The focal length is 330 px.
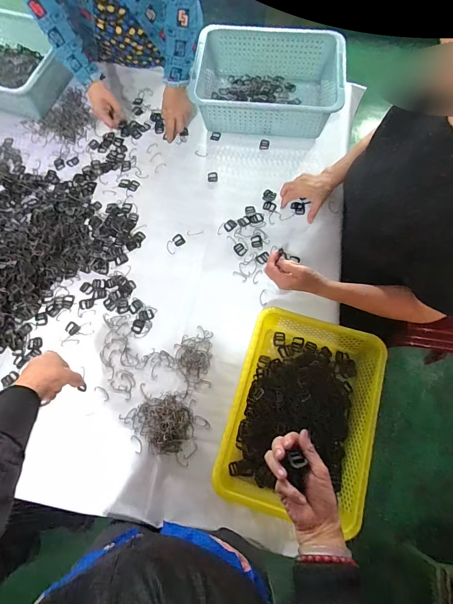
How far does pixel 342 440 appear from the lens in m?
0.66

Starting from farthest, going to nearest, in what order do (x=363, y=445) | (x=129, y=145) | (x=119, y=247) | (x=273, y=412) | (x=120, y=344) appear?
1. (x=129, y=145)
2. (x=119, y=247)
3. (x=120, y=344)
4. (x=273, y=412)
5. (x=363, y=445)

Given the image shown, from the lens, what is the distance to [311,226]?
2.783 feet

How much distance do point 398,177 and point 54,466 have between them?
0.89m

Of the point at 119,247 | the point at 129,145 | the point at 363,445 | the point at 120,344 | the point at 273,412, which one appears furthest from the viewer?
the point at 129,145

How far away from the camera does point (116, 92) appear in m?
1.07

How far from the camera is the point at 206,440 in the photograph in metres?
0.68

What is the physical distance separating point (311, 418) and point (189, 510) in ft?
0.97

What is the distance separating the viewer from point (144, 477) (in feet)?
2.17

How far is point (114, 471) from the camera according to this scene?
666 millimetres

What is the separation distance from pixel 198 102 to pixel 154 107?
0.742ft

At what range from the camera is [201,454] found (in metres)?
0.67

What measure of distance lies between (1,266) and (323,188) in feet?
2.66

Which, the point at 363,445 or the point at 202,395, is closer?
the point at 363,445

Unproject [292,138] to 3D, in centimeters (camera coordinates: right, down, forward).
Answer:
(18.8, -46.8, 96.1)

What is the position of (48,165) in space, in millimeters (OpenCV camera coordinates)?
(-507, -389, 955)

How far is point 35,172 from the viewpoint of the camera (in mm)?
943

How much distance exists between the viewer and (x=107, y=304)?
78.9 cm

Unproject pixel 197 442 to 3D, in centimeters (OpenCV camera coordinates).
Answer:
(-5.9, 28.6, 68.2)

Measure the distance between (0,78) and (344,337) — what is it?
130.1cm

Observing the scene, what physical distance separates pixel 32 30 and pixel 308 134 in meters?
0.99

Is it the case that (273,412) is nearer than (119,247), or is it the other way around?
(273,412)
